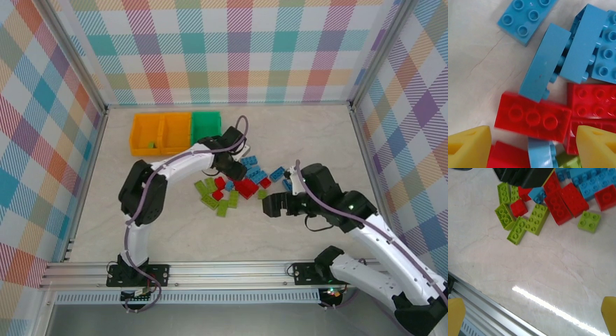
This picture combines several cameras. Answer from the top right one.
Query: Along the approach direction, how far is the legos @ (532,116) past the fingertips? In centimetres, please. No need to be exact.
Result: 4 cm
